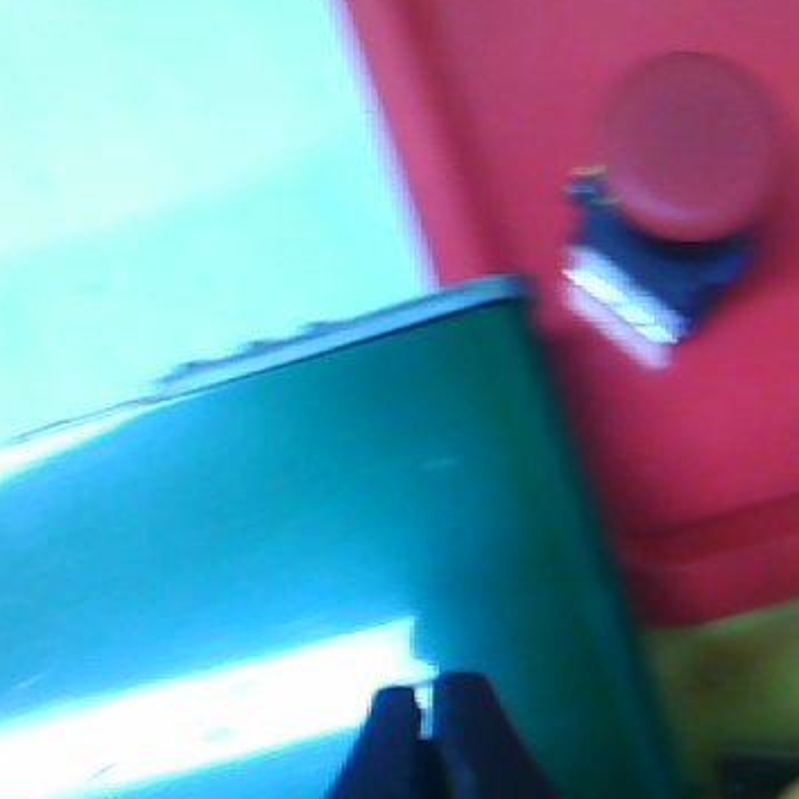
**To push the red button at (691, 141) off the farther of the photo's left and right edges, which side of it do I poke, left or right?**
Right

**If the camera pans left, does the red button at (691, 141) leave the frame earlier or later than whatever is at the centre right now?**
Earlier

